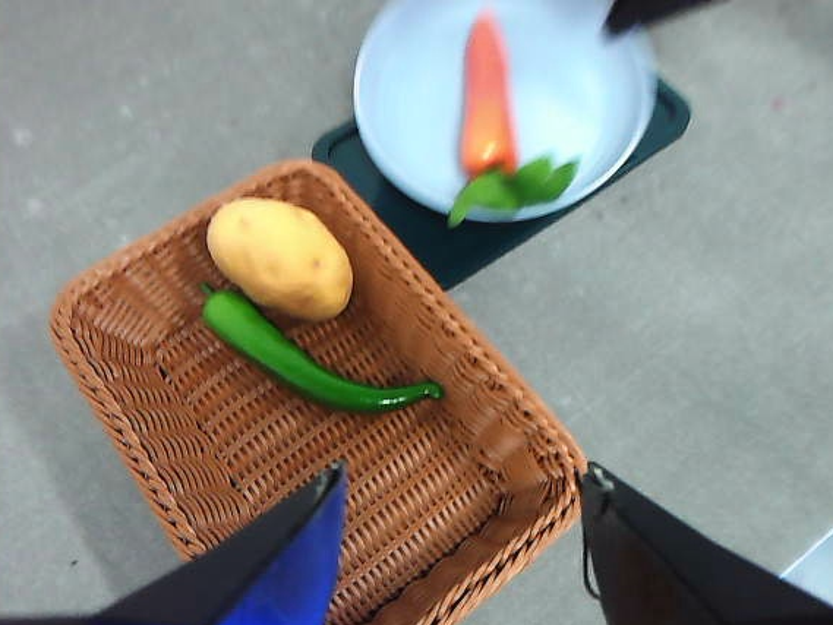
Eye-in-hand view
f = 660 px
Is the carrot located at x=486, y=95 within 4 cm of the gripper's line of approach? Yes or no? no
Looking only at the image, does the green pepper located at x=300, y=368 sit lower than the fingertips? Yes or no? No.
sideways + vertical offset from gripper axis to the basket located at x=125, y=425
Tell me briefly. It's 18.5 cm to the left and 9.3 cm down.
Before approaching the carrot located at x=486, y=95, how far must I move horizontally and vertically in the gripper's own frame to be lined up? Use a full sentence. It's 1.5 cm to the right and 7.6 cm up in the gripper's frame.
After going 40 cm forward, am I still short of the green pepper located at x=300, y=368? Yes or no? no
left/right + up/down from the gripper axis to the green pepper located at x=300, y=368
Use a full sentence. Move the gripper 10.0 cm to the left and 7.8 cm down.
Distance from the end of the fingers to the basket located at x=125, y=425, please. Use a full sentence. The straight-line distance between the gripper tips and the basket located at x=125, y=425 is 30.3 cm.
